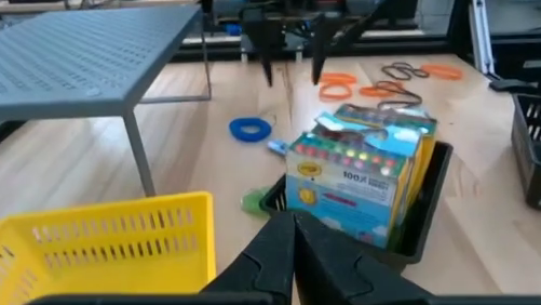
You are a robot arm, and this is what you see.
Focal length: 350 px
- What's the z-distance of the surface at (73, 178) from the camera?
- 0.385 meters
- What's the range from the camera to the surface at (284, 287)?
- 0.061 meters
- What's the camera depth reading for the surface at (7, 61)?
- 0.302 meters
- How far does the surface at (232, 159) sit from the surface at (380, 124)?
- 0.203 meters
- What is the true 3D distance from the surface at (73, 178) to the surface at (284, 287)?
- 0.393 meters
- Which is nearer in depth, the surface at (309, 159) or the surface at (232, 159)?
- The surface at (309, 159)
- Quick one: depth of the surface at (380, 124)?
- 0.247 meters
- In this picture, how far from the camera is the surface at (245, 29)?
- 0.404 meters
